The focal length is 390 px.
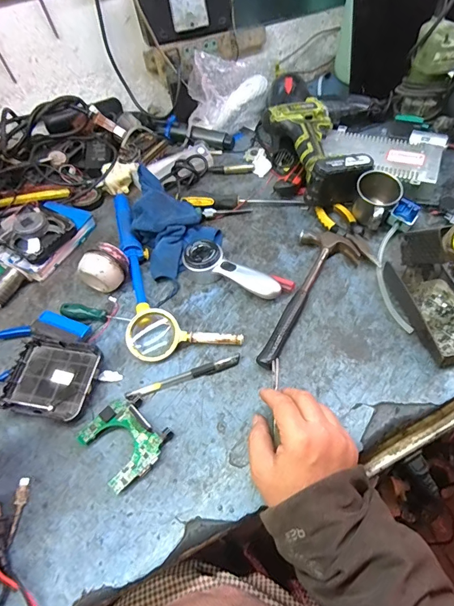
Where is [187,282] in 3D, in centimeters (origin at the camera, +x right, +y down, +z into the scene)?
(-5.9, -3.1, 61.1)

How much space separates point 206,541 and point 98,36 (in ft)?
2.824

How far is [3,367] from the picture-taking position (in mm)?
556

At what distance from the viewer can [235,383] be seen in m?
0.495

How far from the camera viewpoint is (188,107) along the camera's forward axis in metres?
0.805

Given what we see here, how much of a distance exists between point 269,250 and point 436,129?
0.436 m

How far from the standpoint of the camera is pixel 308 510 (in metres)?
0.353

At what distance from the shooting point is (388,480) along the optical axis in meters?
1.074

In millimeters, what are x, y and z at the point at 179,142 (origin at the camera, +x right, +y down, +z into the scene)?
(-98, -339, 847)

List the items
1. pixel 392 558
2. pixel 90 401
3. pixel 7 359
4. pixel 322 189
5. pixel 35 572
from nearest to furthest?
pixel 392 558, pixel 35 572, pixel 90 401, pixel 7 359, pixel 322 189

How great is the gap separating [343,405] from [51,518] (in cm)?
33.9

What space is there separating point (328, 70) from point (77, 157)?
25.82 inches

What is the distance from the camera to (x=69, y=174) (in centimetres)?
80.2

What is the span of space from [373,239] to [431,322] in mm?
181

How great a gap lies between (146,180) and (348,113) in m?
0.401

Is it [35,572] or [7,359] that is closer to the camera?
[35,572]

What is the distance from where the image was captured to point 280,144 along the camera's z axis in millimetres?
745

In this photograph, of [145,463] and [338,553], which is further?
[145,463]

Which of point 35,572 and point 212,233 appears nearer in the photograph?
point 35,572

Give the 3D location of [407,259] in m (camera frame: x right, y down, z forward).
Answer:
(0.244, -0.059, 0.515)

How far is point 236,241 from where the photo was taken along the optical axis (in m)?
0.657

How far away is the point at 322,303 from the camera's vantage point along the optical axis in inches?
21.81

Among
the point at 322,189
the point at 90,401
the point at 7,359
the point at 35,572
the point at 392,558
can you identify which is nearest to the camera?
the point at 392,558
